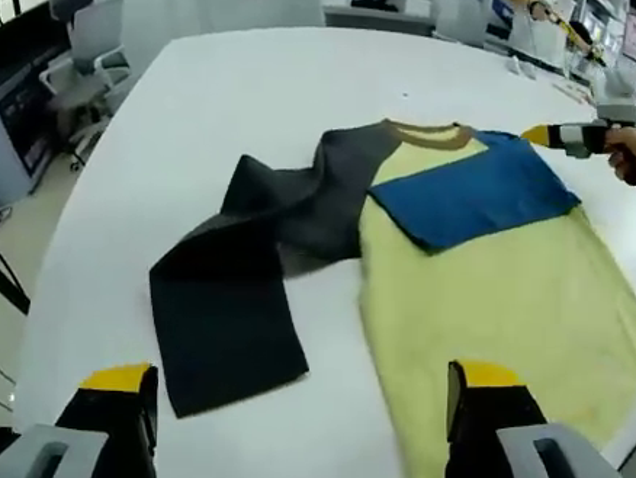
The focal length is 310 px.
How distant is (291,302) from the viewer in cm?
21.0

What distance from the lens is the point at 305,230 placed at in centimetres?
22.0

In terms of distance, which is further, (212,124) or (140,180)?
(212,124)

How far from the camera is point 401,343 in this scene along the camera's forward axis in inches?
7.63

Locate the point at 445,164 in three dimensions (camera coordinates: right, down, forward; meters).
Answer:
(0.148, -0.084, 0.329)

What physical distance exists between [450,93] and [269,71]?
1.142 ft

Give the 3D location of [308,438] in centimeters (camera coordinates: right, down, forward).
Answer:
(-0.3, 11.5, 15.2)

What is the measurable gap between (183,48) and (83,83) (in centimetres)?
136.4

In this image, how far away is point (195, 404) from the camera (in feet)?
0.51

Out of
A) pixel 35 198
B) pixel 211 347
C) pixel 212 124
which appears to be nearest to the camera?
pixel 211 347

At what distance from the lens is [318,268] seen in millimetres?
231

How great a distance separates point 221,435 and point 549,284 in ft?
0.98

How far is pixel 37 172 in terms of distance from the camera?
1296 mm

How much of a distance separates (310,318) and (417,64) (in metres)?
0.67

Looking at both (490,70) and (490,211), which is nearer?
(490,211)

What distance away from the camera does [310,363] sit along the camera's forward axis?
0.600 feet

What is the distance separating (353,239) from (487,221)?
0.468 ft

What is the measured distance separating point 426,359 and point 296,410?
0.296 feet

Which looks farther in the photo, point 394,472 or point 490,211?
point 490,211

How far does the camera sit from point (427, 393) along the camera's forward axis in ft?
0.56

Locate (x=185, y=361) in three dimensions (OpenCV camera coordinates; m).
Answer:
(-0.083, 0.078, 0.172)

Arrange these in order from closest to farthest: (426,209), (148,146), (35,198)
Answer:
(426,209)
(148,146)
(35,198)

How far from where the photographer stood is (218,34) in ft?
2.48
